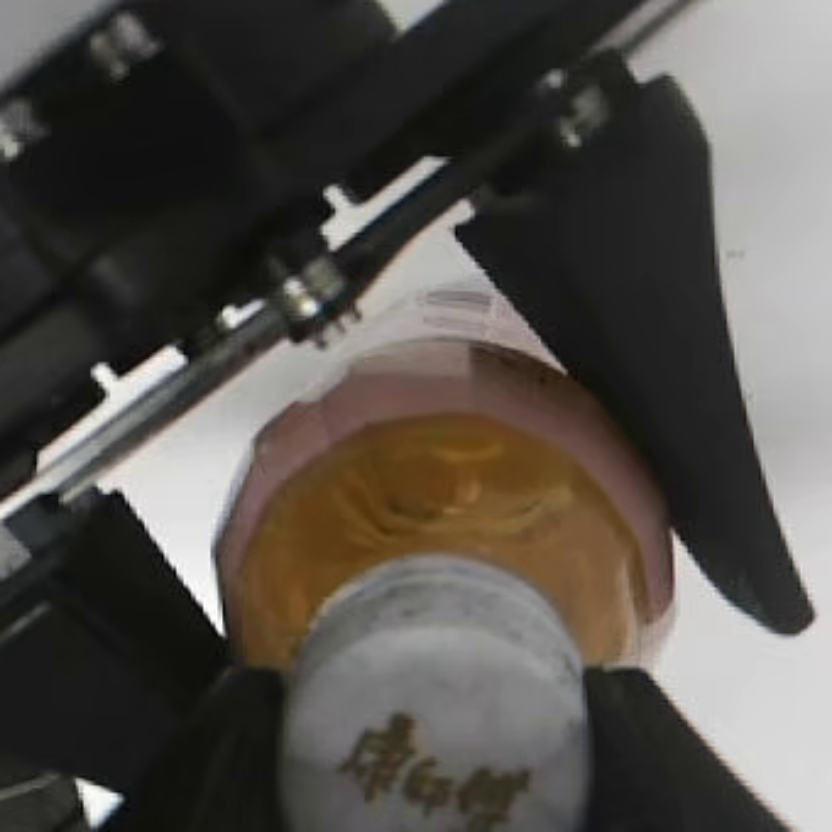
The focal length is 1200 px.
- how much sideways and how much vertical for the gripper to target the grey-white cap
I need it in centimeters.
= left by 0.0; up by 1.0
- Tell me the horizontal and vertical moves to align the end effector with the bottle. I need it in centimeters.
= right by 0.2; up by 1.3
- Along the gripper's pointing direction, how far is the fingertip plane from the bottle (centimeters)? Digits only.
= 2.7
